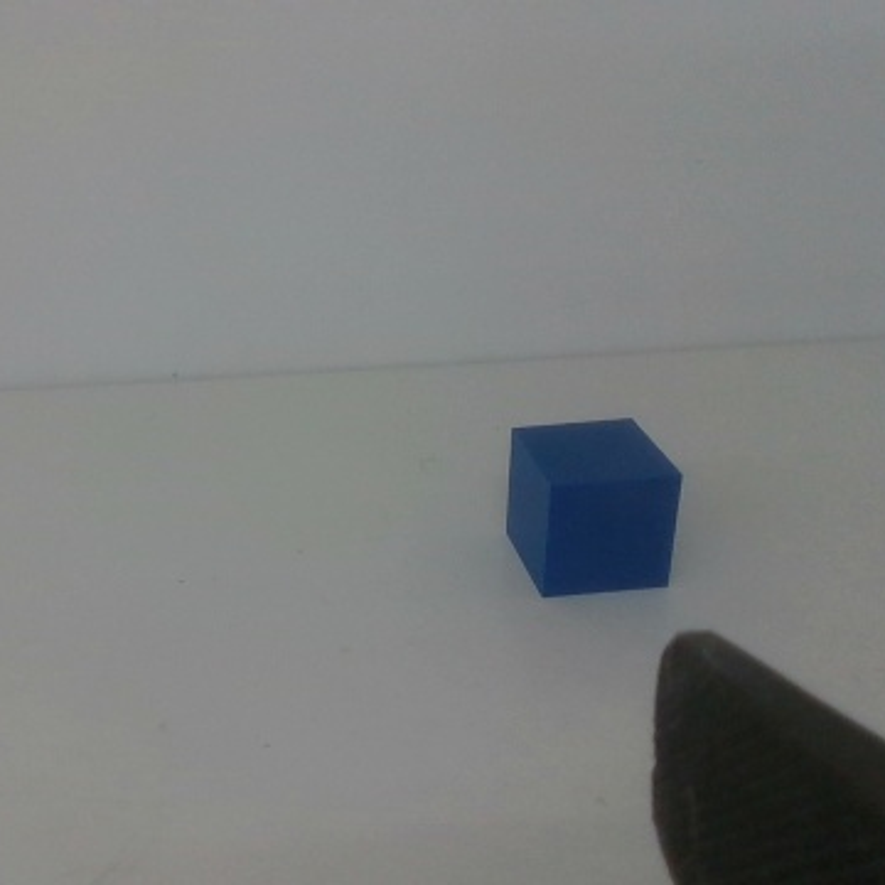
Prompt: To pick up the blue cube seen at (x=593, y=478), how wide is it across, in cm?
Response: 6.7 cm.

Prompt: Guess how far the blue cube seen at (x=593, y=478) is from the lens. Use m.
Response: 0.423 m.

